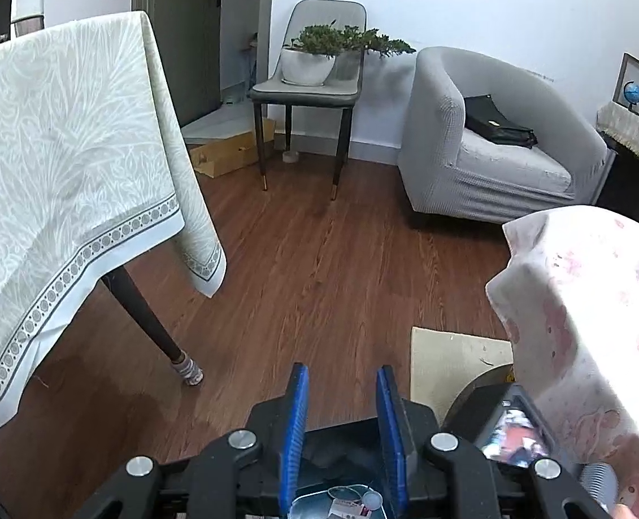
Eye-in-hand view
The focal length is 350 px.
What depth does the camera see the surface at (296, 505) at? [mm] The surface at (296, 505) has a depth from the camera of 522 millimeters.
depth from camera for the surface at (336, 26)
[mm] The depth of the surface at (336, 26) is 1269 millimeters.
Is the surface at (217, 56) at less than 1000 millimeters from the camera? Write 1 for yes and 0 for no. 0
